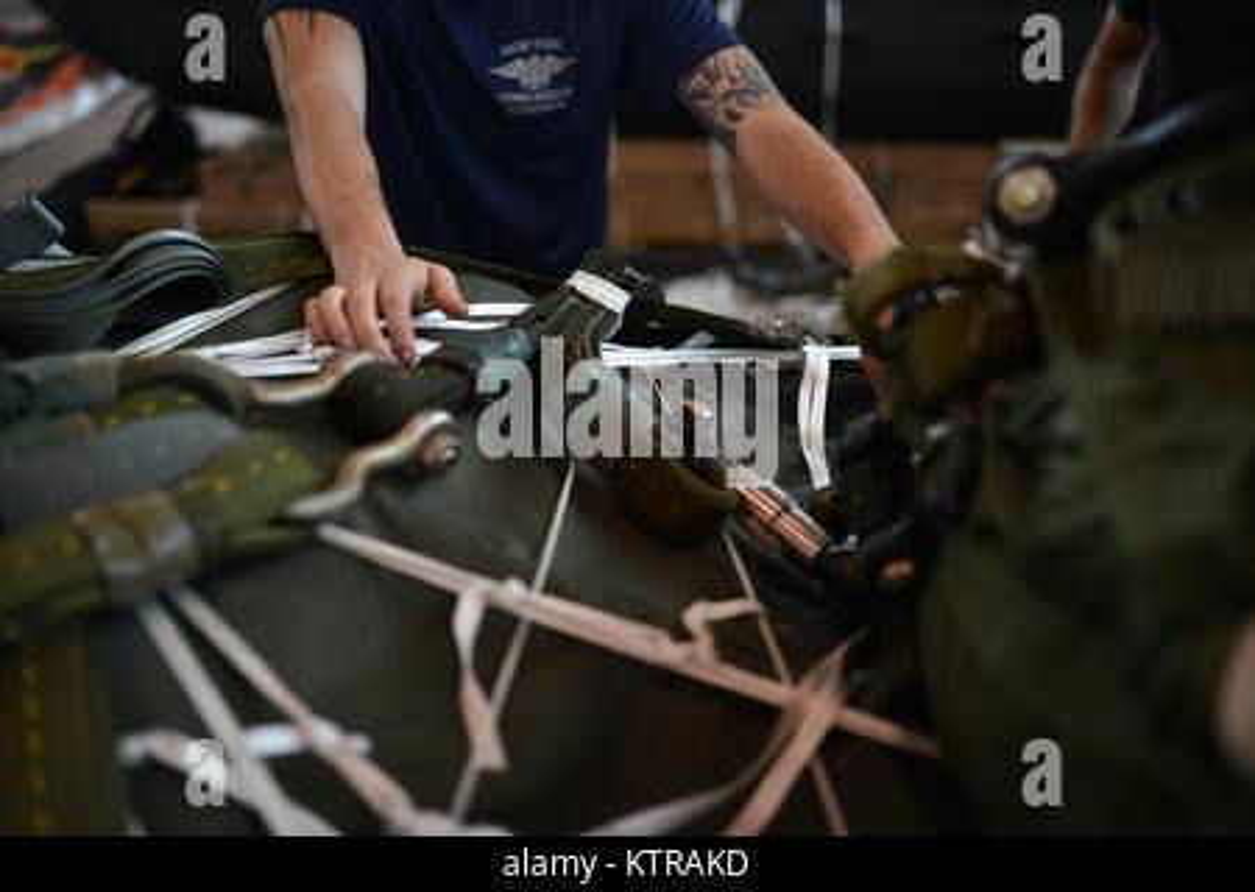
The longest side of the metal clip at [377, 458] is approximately 13.4cm.
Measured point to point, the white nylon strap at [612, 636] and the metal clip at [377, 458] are 20.3cm apart.
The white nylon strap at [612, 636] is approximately 2.1cm in width.
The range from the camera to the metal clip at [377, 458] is 86.5cm.
